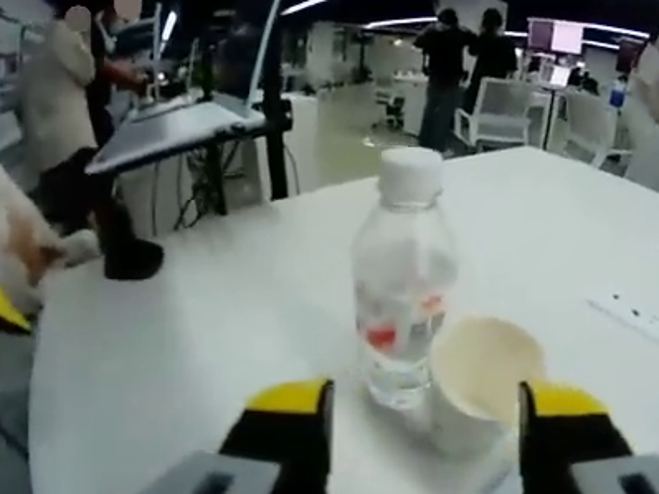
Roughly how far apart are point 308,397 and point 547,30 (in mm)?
3781

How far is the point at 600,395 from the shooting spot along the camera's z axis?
0.196 metres

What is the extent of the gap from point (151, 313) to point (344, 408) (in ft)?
0.784

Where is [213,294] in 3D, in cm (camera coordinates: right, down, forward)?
(-13.0, 5.2, 36.8)

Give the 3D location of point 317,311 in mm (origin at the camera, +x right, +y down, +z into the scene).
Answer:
(-13, 62, 335)

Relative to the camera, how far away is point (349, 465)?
0.197 meters

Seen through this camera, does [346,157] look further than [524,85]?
Yes

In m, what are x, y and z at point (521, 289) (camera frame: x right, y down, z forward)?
(0.204, 0.049, 0.330)

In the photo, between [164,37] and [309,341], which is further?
[164,37]

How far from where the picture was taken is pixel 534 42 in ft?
8.455

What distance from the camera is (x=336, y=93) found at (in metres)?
4.650

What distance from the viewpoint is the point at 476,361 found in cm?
16.9

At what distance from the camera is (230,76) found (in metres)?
0.556

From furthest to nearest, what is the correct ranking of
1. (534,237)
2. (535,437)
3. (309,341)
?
(534,237) → (309,341) → (535,437)

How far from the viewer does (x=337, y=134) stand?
14.110 ft

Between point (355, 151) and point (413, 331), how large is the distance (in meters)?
3.586

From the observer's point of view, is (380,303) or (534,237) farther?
(534,237)

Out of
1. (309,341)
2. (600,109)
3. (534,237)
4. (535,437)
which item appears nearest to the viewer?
(535,437)

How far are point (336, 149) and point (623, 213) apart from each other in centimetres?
341.9

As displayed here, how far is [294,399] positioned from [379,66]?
5.369 metres

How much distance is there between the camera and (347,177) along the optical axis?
2925mm

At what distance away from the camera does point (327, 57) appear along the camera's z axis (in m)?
4.759

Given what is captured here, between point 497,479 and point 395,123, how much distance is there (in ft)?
15.324
